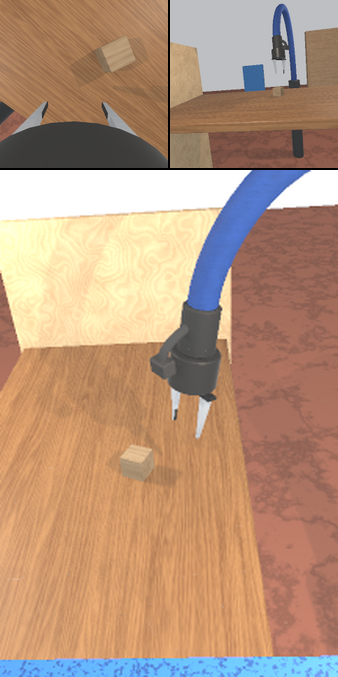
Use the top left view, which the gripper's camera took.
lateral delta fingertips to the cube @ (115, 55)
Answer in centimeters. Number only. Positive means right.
6.1
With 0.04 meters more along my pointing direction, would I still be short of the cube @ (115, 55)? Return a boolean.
True
